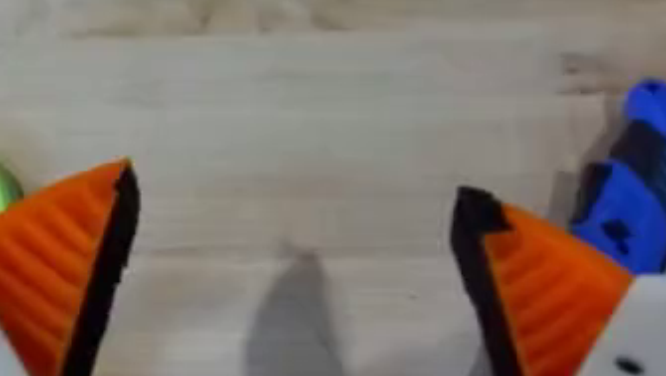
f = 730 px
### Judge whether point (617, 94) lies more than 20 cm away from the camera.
Yes

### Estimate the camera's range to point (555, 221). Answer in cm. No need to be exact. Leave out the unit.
40

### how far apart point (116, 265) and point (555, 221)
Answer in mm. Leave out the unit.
277

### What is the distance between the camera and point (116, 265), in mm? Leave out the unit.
182

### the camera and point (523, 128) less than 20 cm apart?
No

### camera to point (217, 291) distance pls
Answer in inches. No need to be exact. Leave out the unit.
16

